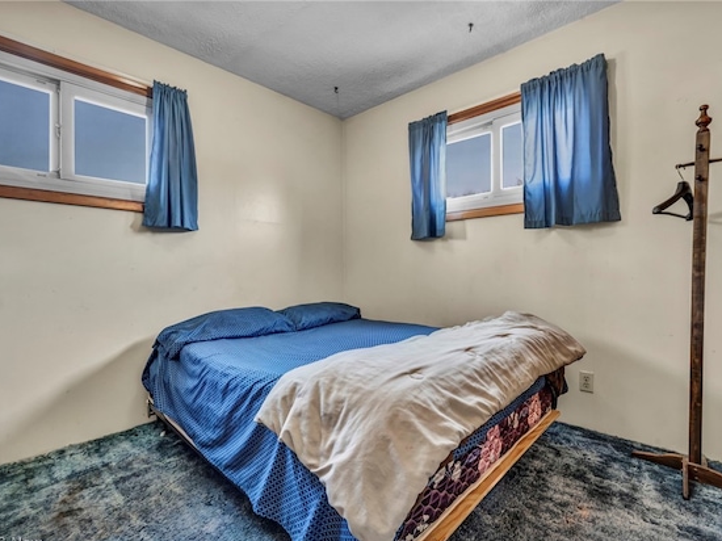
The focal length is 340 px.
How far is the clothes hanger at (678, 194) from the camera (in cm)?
171.6
